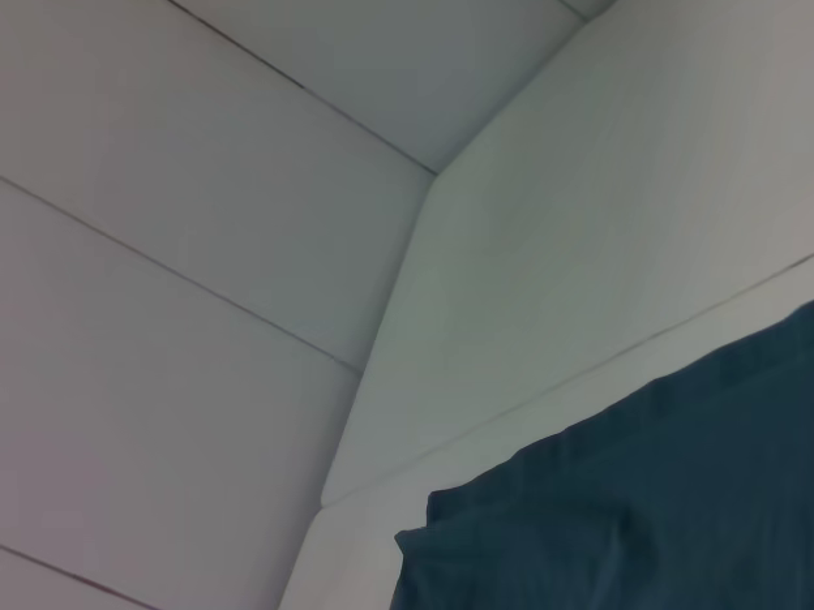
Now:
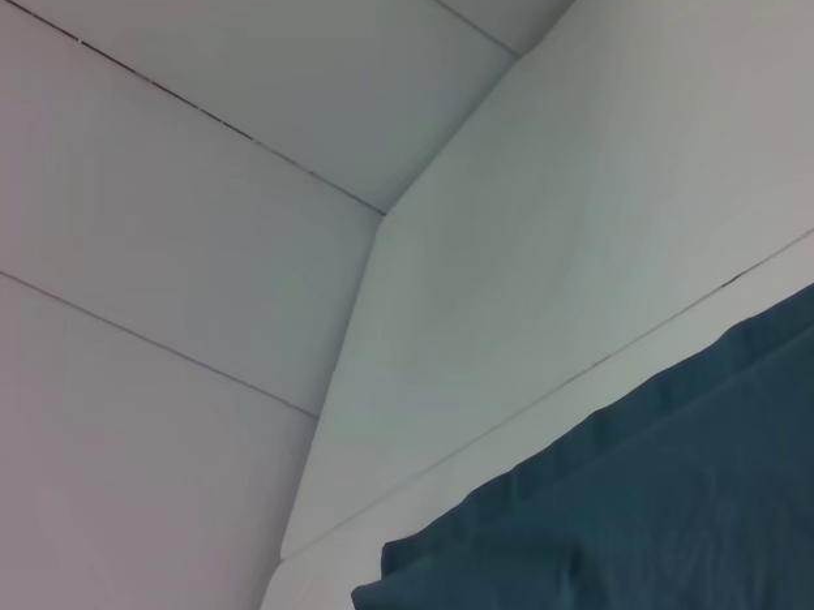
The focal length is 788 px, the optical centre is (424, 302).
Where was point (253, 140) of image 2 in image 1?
[312, 92]
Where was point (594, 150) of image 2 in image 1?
[663, 120]
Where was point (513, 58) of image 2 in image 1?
[581, 21]
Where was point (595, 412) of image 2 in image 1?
[654, 380]
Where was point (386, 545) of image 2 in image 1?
[432, 494]
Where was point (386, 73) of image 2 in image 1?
[450, 31]
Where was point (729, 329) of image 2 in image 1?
[800, 307]
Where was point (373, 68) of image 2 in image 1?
[437, 25]
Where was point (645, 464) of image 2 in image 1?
[703, 434]
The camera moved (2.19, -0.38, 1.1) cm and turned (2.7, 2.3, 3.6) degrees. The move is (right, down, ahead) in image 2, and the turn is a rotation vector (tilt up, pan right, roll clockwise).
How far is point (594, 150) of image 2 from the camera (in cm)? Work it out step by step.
In image 1: (663, 120)
Lens distortion: small
Without the rotation = (663, 120) rotated by (-2.7, -2.3, -3.6) degrees = (616, 147)
Parallax in x = 616 − 594 = 22 px
Pixels from centre = 616 − 424 = 192 px
Depth = (focal length × move right − pixels from centre × move ahead) / parallax = (788 × 2.19 − 192 × 1.1) / 22 = (1725.72 − 211.2) / 22 = 1514.52 / 22 = 68.8 cm
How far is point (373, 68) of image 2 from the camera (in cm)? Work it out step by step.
In image 1: (437, 25)
Lens distortion: small
Without the rotation = (437, 25) rotated by (-2.7, -2.3, -3.6) degrees = (389, 67)
Parallax in x = 389 − 373 = 16 px
Pixels from centre = 389 − 424 = -35 px
Depth = (focal length × move right − pixels from centre × move ahead) / parallax = (788 × 2.19 − (-35) × 1.1) / 16 = (1725.72 − (-38.5)) / 16 = 1764.22 / 16 = 110.3 cm
